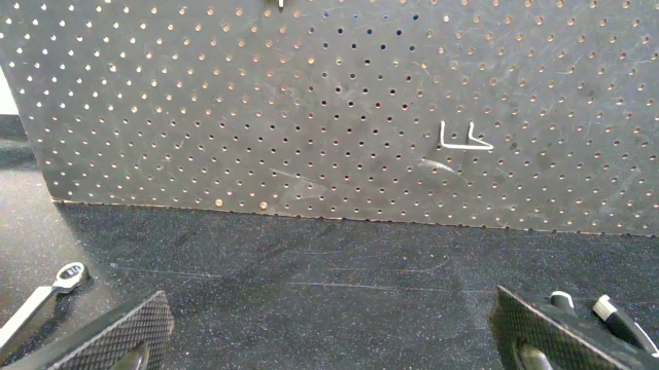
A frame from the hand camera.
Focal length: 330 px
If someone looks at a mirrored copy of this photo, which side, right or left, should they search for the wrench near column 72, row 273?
Right
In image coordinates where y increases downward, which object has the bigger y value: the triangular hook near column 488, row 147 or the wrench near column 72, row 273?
The wrench
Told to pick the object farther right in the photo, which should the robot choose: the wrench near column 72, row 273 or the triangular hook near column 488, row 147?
The triangular hook
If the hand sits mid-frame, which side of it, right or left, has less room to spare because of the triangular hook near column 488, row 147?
Right
